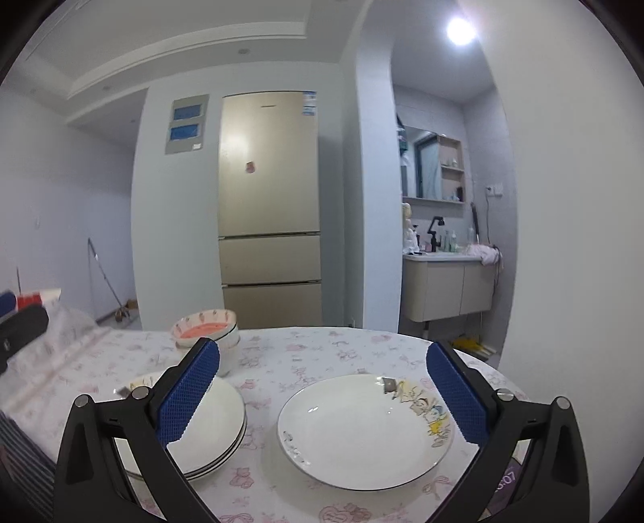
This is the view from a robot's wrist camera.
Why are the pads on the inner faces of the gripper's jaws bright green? The pads on the gripper's jaws are not green; they are blue.
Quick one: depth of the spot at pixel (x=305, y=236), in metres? 1.23
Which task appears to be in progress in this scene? The gripper appears to be handling or arranging dishes on a table.
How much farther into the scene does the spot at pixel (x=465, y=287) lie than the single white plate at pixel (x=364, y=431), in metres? 1.23
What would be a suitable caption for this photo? A robotic gripper is positioned over a dining table set with dishes, with a refrigerator and a washroom area in the background.
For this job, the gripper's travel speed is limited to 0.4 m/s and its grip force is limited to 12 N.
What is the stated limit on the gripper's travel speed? The gripper's travel speed is limited to 0.4 m/s.
